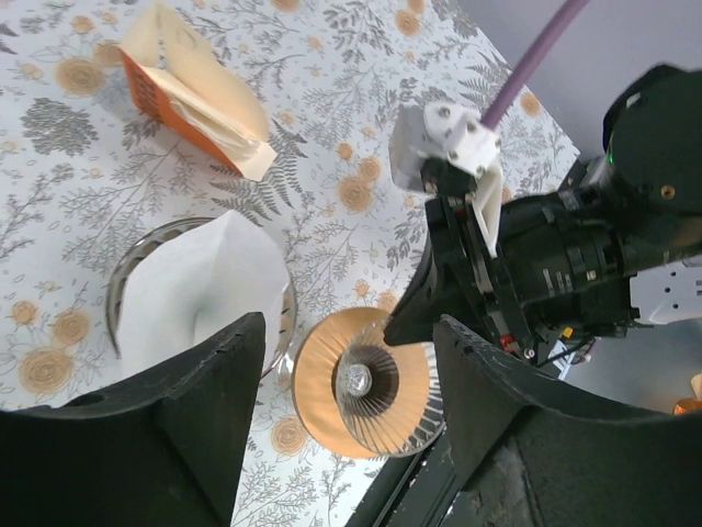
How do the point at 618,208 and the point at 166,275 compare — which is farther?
the point at 166,275

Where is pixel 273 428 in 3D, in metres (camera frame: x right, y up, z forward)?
(-0.084, -0.171, 0.452)

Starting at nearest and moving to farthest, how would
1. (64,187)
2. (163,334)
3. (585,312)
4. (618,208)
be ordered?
(618,208) < (163,334) < (64,187) < (585,312)

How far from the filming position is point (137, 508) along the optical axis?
0.220 ft

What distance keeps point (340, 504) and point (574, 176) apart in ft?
2.04

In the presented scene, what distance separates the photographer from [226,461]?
10.6cm

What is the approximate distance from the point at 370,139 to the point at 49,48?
35.5 cm

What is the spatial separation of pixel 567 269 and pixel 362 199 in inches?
13.14

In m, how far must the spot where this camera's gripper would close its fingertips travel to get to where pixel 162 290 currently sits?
0.14

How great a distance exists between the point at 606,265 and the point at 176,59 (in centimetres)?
36.4

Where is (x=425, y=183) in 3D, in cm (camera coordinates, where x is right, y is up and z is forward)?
(3.4, 3.9, 19.8)

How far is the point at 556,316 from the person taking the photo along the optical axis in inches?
23.34

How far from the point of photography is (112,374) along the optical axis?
400 millimetres

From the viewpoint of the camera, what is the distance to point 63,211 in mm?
405

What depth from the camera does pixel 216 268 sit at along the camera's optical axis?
0.952 feet

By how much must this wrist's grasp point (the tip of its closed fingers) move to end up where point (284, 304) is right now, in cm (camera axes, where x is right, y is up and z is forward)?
(-4.3, -0.5, 13.2)

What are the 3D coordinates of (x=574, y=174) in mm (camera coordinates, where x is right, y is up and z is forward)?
(376, 158, 720)

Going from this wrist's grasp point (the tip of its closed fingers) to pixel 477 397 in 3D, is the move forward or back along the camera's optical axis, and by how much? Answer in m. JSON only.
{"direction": "back", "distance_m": 0.052}

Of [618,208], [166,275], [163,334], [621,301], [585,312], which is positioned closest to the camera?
[618,208]

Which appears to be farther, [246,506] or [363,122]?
[363,122]

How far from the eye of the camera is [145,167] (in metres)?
0.44

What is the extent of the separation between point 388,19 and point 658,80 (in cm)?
52.2

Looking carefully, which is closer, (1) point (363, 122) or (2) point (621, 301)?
(2) point (621, 301)

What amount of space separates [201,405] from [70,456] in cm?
3.8

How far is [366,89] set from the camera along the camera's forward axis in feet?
1.86

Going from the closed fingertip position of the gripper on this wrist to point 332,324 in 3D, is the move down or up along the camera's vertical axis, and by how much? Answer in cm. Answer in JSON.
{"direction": "down", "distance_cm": 2.6}

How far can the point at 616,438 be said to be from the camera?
0.152 feet
